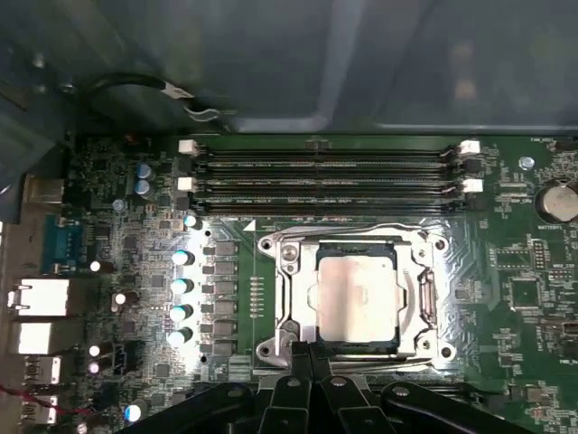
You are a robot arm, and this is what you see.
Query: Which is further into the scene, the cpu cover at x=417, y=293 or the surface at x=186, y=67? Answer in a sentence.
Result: In this photo, of the cpu cover at x=417, y=293 and the surface at x=186, y=67, the more distant one is the cpu cover at x=417, y=293.
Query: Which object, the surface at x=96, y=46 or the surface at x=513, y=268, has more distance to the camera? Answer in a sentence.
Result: Of the surface at x=96, y=46 and the surface at x=513, y=268, the more remote from the camera is the surface at x=513, y=268.
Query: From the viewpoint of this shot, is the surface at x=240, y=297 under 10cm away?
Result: no
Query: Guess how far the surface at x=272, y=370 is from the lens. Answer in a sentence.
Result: The z-distance from the camera to the surface at x=272, y=370 is 18.5cm.
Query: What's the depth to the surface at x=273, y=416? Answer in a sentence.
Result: In camera coordinates, the surface at x=273, y=416 has a depth of 8.9cm.
